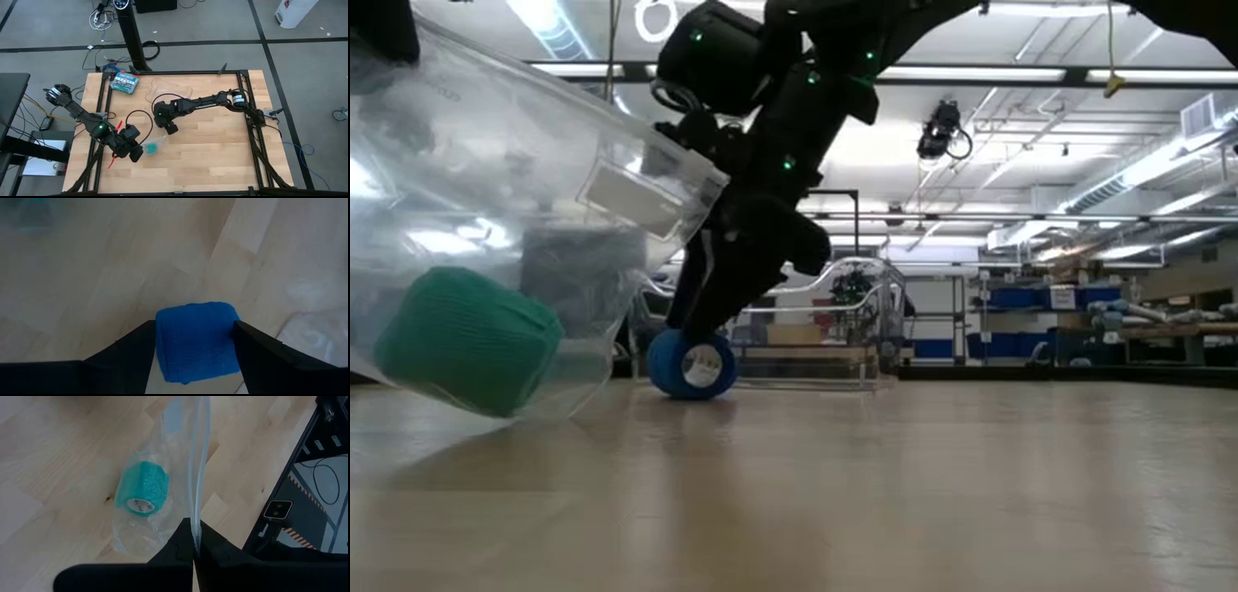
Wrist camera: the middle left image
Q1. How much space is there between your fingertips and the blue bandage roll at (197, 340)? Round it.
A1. 1 centimeter.

